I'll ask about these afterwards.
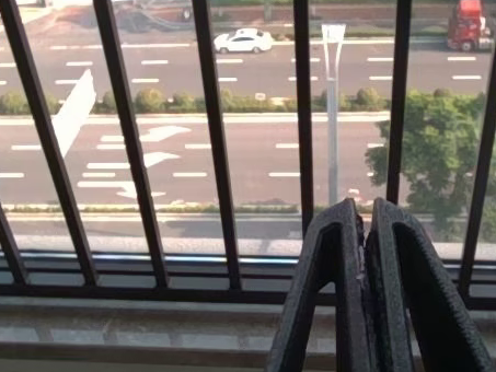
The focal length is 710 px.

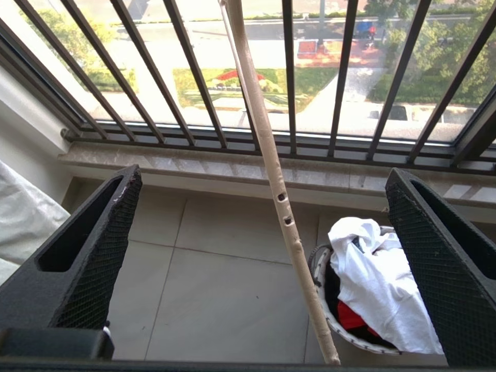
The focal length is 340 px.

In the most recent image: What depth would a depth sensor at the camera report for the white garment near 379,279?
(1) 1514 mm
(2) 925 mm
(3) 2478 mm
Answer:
2
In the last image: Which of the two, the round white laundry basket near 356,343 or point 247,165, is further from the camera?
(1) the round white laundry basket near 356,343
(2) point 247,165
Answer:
2
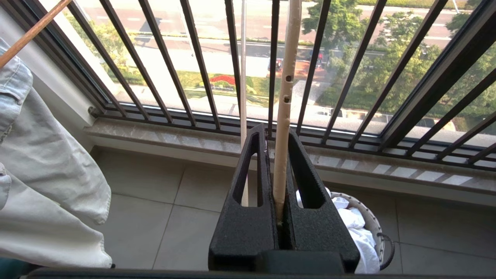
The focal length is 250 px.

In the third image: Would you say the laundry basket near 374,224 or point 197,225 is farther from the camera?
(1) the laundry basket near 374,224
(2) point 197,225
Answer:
2
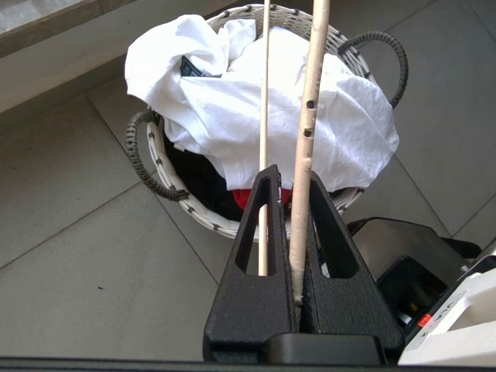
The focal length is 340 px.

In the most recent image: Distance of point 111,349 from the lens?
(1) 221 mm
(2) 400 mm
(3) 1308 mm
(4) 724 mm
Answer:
4
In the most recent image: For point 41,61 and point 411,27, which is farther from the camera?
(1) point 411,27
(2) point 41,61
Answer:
1
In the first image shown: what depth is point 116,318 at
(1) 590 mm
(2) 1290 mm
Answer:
2
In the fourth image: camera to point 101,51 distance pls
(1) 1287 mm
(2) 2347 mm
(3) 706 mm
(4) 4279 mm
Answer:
3
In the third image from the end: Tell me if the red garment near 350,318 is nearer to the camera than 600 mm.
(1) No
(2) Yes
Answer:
1
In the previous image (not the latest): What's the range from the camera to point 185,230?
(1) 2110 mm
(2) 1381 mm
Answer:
2
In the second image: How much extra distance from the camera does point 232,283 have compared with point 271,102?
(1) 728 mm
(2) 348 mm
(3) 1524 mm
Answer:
2
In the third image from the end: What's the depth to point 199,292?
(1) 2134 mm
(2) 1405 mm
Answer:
2
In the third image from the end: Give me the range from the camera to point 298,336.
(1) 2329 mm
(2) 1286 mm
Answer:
2
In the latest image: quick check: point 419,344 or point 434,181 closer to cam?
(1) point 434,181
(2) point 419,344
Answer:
2
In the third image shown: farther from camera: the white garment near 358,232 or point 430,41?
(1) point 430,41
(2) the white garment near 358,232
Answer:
2
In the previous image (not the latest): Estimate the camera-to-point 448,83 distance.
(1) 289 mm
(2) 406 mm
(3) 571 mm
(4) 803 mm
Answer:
4
